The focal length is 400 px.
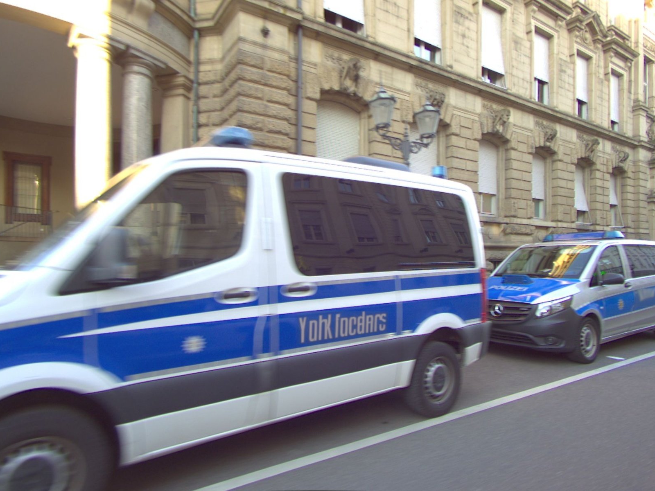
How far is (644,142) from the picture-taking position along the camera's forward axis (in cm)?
2256

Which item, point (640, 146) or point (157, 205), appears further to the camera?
point (640, 146)

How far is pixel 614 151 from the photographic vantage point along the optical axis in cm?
2125

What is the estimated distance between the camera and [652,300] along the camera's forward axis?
24.5ft

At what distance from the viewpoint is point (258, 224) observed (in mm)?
2882

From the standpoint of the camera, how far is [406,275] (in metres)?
3.70

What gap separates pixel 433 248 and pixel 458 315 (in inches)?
27.6

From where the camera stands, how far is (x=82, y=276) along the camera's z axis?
219 cm

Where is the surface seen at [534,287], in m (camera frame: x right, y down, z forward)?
(3.14, 0.62, 6.19)

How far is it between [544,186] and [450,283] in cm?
1675

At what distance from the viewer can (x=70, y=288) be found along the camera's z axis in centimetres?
213

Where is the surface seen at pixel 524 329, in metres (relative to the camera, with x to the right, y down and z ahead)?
(2.91, 1.19, 6.04)

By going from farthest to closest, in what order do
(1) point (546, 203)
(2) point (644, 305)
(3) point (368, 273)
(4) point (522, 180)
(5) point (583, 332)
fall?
(1) point (546, 203) → (4) point (522, 180) → (2) point (644, 305) → (5) point (583, 332) → (3) point (368, 273)

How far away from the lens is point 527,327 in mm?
6007

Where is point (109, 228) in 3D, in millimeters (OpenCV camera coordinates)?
(-1261, -95, 2294)

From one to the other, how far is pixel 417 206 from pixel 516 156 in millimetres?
13603

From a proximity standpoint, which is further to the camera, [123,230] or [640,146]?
[640,146]

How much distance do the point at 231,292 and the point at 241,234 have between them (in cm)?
40

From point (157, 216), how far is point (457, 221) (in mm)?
3238

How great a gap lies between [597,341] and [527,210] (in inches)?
411

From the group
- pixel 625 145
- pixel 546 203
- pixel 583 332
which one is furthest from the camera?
pixel 625 145

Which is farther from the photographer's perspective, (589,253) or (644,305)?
(644,305)

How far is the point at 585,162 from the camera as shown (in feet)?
66.1
